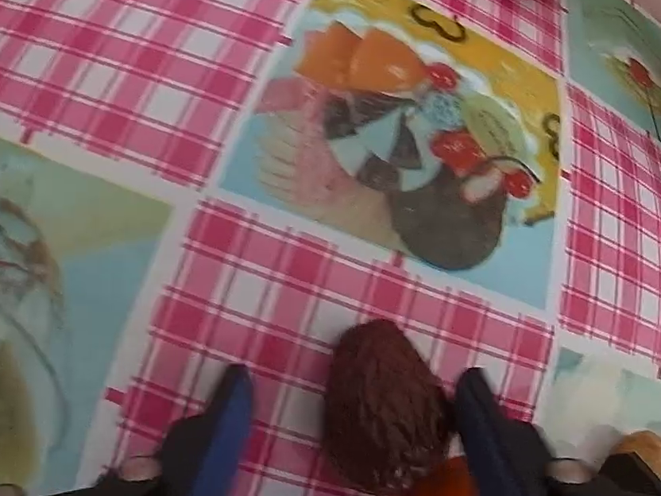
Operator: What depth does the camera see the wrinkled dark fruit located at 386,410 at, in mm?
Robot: ~105 millimetres
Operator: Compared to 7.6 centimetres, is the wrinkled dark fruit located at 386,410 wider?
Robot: no
